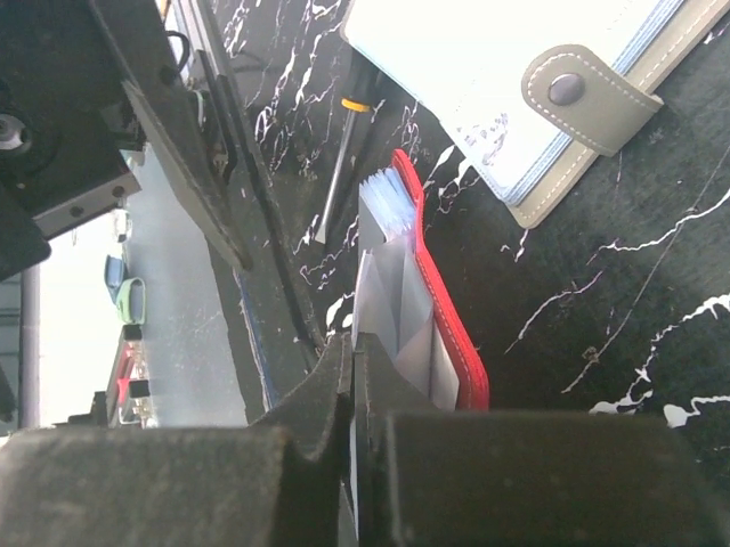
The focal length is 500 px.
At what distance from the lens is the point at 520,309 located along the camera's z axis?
203 millimetres

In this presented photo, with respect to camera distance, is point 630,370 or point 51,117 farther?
point 51,117

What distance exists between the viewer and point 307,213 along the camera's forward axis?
14.05 inches

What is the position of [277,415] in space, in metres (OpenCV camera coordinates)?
(-0.015, 0.024, 0.084)

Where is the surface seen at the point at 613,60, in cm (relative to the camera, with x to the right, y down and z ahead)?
(8.1, -6.9, 16.1)

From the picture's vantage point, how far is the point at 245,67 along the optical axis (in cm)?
46.7

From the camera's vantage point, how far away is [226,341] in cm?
48.7

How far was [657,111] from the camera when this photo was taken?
160 mm

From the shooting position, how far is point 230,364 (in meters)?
0.48

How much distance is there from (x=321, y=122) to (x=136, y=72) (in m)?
0.17

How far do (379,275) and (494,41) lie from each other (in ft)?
0.39

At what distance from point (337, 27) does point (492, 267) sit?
8.24 inches

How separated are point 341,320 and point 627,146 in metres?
0.19

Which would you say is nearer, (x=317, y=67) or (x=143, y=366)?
(x=317, y=67)

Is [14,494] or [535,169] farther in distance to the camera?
[535,169]

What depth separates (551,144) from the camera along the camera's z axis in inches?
7.04

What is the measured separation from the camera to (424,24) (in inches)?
8.81
